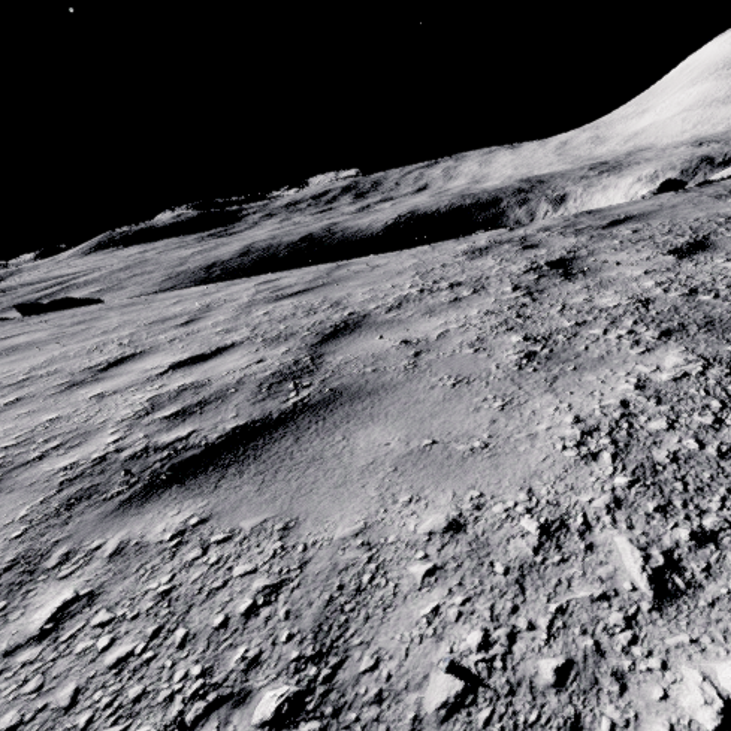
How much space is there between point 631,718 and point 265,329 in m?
4.06

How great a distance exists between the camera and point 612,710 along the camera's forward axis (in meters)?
0.78

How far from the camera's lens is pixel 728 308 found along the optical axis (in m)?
2.43

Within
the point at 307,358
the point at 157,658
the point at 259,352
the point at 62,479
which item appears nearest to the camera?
the point at 157,658

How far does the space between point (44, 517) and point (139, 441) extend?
0.61 metres

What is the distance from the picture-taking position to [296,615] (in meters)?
1.17

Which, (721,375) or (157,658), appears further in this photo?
(721,375)

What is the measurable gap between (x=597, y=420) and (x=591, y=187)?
9168 centimetres

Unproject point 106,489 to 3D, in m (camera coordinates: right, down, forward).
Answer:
(-1.09, 0.54, 2.08)

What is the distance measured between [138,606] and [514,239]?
6.25 meters

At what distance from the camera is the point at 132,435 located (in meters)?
2.62

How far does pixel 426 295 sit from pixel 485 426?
2.67m

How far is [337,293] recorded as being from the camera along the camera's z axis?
546cm

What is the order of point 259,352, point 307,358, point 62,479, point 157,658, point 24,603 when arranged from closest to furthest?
point 157,658, point 24,603, point 62,479, point 307,358, point 259,352

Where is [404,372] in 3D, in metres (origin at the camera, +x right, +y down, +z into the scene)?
(0.22, 0.05, 2.60)

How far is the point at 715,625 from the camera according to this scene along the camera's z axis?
87 centimetres

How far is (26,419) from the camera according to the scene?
3.39 meters

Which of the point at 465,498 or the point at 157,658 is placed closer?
the point at 157,658

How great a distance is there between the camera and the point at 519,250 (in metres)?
5.60

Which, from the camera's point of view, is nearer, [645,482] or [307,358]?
[645,482]

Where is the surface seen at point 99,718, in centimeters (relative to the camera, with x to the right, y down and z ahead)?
(-58, 77, 103)

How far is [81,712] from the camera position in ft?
3.45

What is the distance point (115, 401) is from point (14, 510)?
4.25 ft
